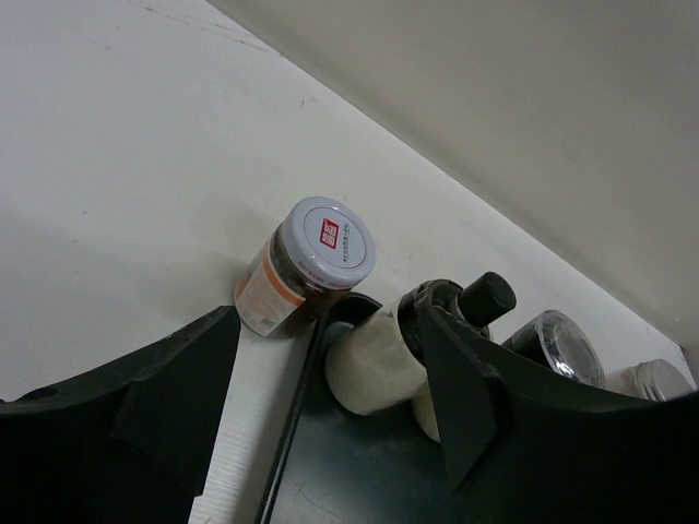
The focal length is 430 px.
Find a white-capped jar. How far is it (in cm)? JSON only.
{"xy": [319, 253], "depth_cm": 24.4}
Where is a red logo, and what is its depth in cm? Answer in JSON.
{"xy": [329, 234], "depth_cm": 25.7}
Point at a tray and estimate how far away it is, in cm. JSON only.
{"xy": [345, 468], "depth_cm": 28.9}
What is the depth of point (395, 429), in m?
0.329
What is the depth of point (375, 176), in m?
0.494
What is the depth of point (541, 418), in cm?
6.0
